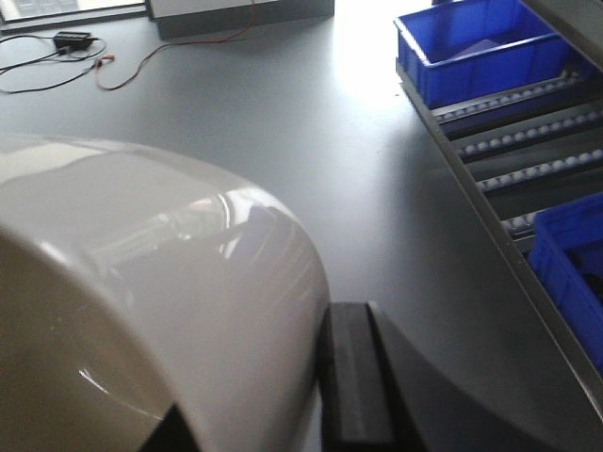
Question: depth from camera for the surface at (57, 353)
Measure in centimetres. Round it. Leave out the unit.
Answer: 16

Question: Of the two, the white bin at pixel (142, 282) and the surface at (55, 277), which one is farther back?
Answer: surface at (55, 277)

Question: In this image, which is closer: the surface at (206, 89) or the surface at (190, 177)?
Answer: surface at (190, 177)

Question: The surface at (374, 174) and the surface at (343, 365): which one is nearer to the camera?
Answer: surface at (343, 365)

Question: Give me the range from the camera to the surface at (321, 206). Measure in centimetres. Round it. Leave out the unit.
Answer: 150

